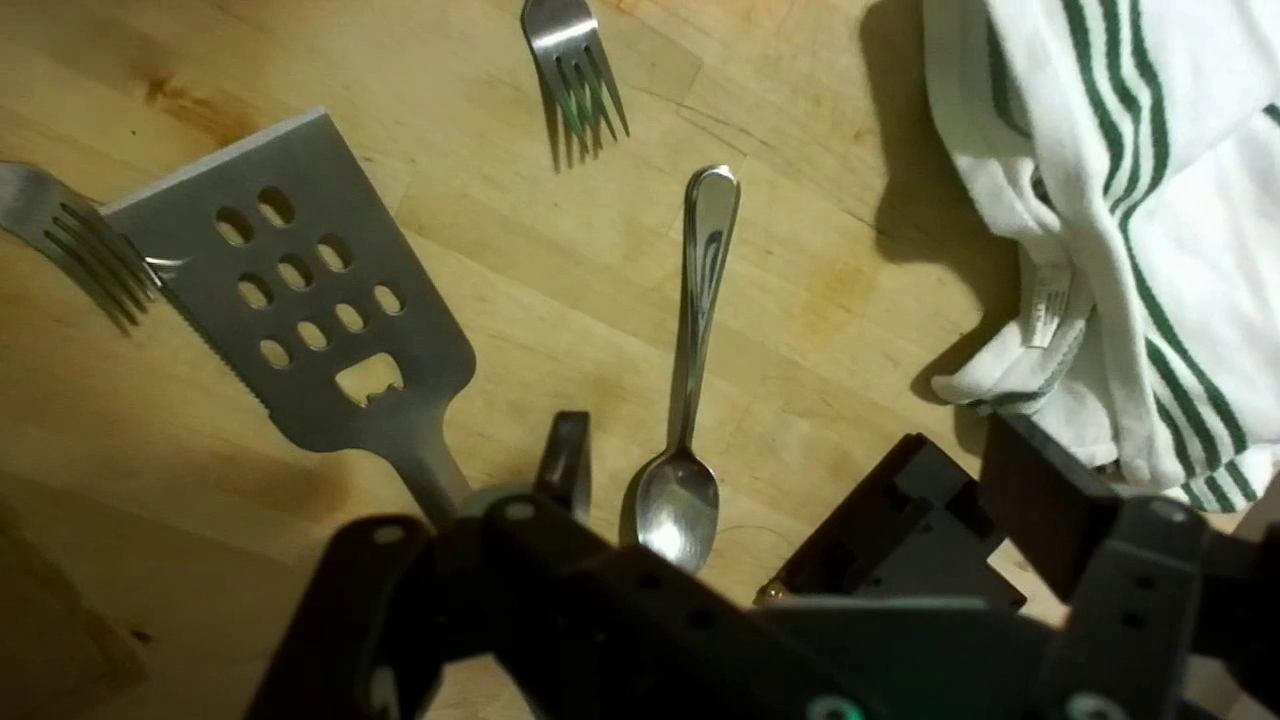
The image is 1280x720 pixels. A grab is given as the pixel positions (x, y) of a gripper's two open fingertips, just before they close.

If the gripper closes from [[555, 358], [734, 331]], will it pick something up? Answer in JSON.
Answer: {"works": false, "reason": "misses"}

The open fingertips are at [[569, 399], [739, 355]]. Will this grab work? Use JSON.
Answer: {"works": false, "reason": "misses"}

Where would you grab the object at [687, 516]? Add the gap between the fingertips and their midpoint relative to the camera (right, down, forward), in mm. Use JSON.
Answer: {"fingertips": [[596, 512], [750, 479]], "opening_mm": 76, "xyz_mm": [14, 64, 352]}

